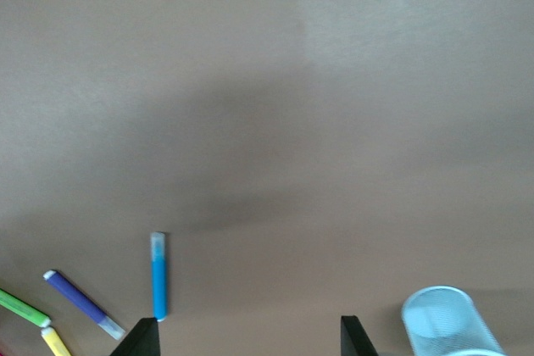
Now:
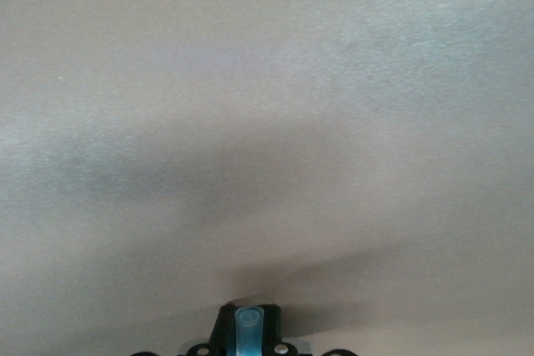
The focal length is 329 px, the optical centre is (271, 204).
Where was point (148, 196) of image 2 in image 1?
[120, 188]
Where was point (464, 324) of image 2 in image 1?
[246, 245]
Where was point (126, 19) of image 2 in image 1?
[109, 126]
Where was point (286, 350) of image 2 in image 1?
on the gripper
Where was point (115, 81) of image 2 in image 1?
[106, 147]
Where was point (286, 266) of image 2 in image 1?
[174, 217]
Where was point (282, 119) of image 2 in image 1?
[167, 164]
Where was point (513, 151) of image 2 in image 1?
[252, 180]
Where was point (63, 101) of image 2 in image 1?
[88, 152]
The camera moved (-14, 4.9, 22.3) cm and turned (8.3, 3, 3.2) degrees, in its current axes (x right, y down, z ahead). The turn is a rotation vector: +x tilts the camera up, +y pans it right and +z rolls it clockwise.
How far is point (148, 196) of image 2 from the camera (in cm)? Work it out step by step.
In image 1: (120, 188)
Lens distortion: small
With the camera's turn undone = (120, 188) rotated by (-8.3, -3, -3.2) degrees = (98, 245)
Parallax in x = 98 - 148 = -50 px
Pixels from centre = 98 - 271 = -173 px
Depth = (focal length * move right - pixels from centre * move ahead) / parallax = (329 * (-14) - (-173) * 22.3) / (-50) = (-4606 - (-3857.9)) / (-50) = -748.1 / (-50) = 15.0 cm
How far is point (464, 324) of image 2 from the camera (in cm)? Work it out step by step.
In image 1: (246, 245)
Lens distortion: small
With the camera's turn undone = (246, 245) rotated by (-8.3, -3, -3.2) degrees = (231, 297)
Parallax in x = 231 - 464 = -233 px
Pixels from centre = 231 - 271 = -40 px
Depth = (focal length * move right - pixels from centre * move ahead) / parallax = (329 * (-14) - (-40) * 22.3) / (-233) = (-4606 - (-892)) / (-233) = -3714 / (-233) = 15.9 cm
